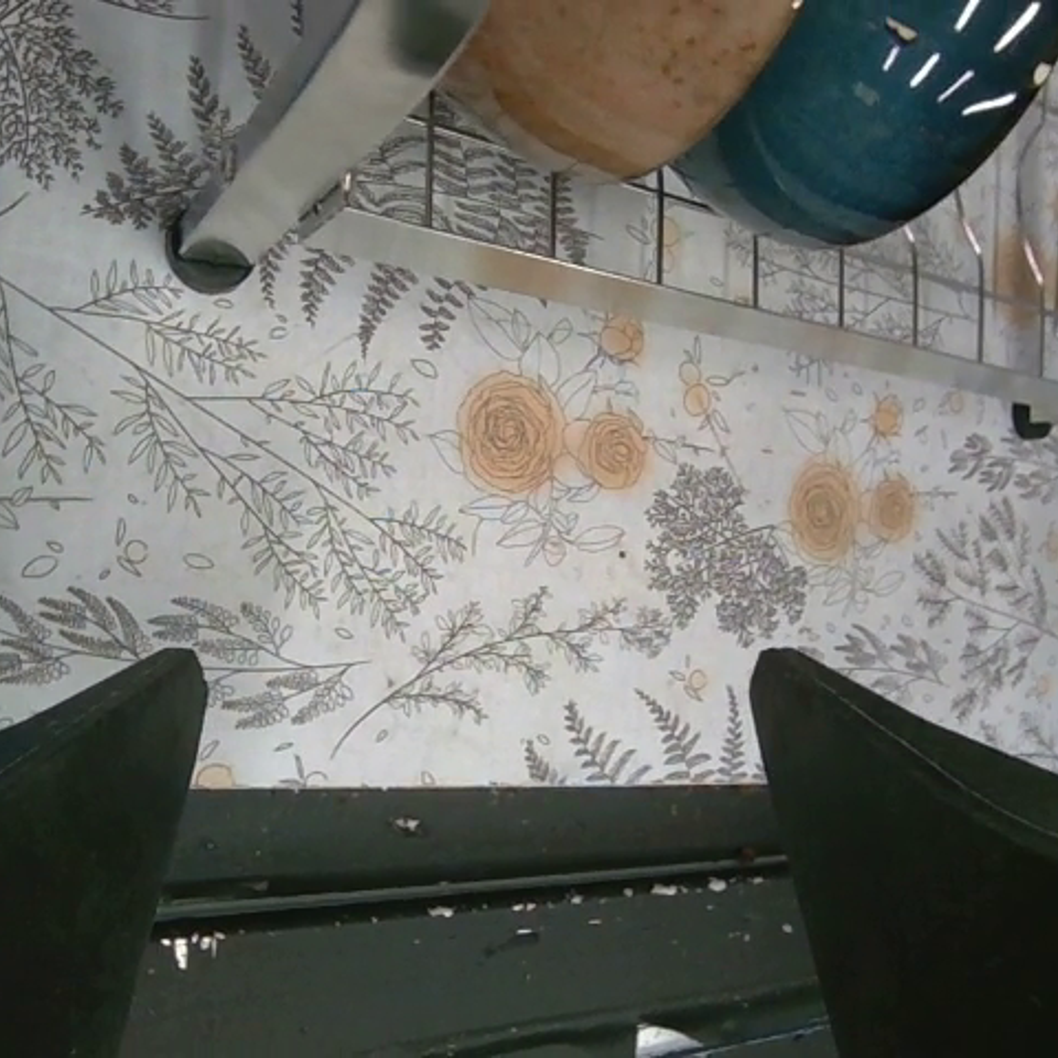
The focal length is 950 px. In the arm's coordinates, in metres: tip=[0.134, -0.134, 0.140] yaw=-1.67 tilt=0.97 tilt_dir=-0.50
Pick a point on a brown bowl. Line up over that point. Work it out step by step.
Brown bowl: at (627, 67)
Where the gripper would land: (248, 600)
Gap right in the image ≈ 0.038 m
Gap up in the image ≈ 0.108 m
Image right, in the arm's axes = (cos(yaw), sin(yaw)) = (cos(-1.67), sin(-1.67)) = (-0.099, -0.995)
Image up, in the arm's axes = (-sin(yaw), cos(yaw)) = (0.995, -0.099)
Move = gap right × image right + gap up × image up = 0.038 × (-0.099, -0.995) + 0.108 × (0.995, -0.099) = (0.104, -0.049) m
Target = tip + move = (0.134, -0.134) + (0.104, -0.049) = (0.238, -0.183) m
Length of the move = √(0.104² + (-0.049)²) = 0.115 m
Already lined up (within 0.02 m)? 0.115 ≥ 0.02, so no
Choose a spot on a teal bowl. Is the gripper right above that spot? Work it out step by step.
Teal bowl: at (880, 100)
Where the gripper would land: (248, 600)
Gap right in the image ≈ 0.107 m
Gap up in the image ≈ 0.117 m
Image right, in the arm's axes = (cos(yaw), sin(yaw)) = (cos(-1.67), sin(-1.67)) = (-0.099, -0.995)
Image up, in the arm's axes = (-sin(yaw), cos(yaw)) = (0.995, -0.099)
Move = gap right × image right + gap up × image up = 0.107 × (-0.099, -0.995) + 0.117 × (0.995, -0.099) = (0.106, -0.118) m
Target = tip + move = (0.134, -0.134) + (0.106, -0.118) = (0.240, -0.252) m
Length of the move = √(0.106² + (-0.118)²) = 0.159 m
Lined up (within 0.02 m)? 0.159 ≥ 0.02, so no
